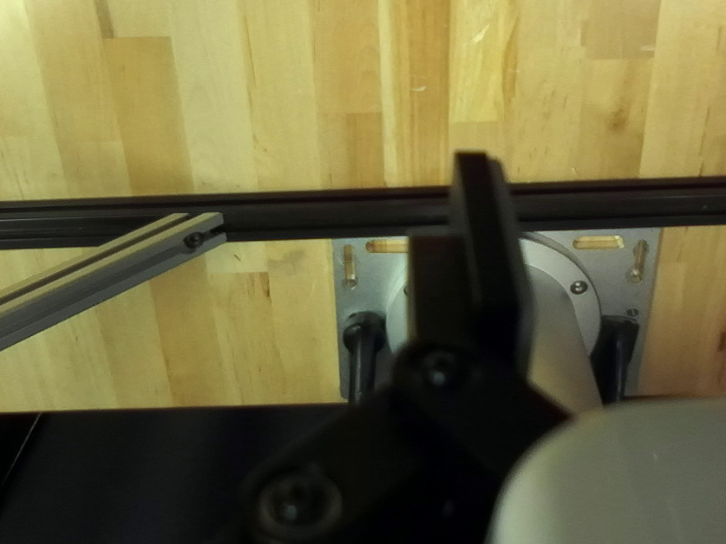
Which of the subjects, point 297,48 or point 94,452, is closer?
point 297,48

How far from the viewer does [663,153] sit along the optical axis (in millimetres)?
495

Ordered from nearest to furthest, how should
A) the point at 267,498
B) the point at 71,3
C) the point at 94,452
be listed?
the point at 267,498
the point at 71,3
the point at 94,452

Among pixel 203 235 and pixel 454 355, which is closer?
pixel 454 355

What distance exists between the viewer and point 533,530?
0.235 ft

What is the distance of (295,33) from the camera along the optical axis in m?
0.461

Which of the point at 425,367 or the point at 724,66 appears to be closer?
the point at 425,367

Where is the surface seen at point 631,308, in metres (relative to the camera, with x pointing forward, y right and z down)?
(0.550, 0.161, 0.022)

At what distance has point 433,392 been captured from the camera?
0.100 meters

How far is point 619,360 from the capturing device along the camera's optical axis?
56.0 cm

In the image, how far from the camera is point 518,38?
0.461 m

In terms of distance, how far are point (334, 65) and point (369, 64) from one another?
1.8cm

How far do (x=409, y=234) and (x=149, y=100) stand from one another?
0.519ft

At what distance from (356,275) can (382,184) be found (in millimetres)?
61

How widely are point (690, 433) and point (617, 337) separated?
497 millimetres

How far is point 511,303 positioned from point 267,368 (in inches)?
19.18

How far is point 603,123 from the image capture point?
0.486m

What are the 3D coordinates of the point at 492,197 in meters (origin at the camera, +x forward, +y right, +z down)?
(0.127, 0.018, -0.010)

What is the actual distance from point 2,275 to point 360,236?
0.690 ft

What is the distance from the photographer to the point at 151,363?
586 mm

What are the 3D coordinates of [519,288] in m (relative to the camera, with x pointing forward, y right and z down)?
(0.110, 0.019, 0.002)

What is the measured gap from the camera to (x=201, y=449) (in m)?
0.879

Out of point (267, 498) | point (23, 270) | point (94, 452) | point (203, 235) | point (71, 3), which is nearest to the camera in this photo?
point (267, 498)
